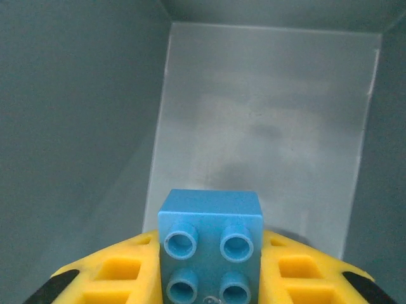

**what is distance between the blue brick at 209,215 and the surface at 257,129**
3.9 inches

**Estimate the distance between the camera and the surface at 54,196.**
3.6 inches

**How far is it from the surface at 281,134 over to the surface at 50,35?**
4.9 inches

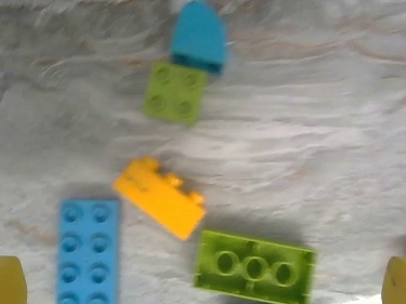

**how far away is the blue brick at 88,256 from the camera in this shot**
9.2 inches

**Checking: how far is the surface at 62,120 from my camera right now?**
10.1 inches

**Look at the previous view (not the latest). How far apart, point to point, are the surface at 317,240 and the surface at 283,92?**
3.6 inches

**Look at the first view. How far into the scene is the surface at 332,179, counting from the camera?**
5.8 inches

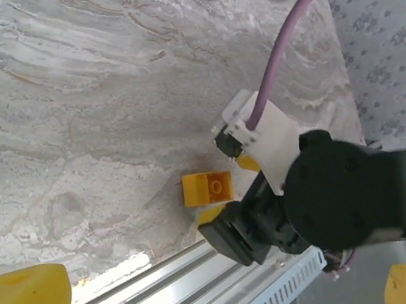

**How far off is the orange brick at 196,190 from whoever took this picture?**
13.7 inches

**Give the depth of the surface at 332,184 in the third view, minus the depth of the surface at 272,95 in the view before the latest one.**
-3.4 inches

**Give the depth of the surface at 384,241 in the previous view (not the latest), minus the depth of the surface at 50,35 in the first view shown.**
7.0 inches

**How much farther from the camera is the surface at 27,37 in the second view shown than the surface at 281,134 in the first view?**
4.1 inches

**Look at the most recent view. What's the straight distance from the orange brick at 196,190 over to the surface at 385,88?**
22.2 inches

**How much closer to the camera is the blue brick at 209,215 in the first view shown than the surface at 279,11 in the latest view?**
18.9 inches

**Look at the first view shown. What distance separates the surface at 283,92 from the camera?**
6.0 inches

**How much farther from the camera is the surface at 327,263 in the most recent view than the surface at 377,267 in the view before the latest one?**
10.4 inches

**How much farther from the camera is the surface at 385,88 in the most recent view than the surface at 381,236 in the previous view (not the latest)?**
18.1 inches

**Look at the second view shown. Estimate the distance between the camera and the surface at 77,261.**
9.2 inches

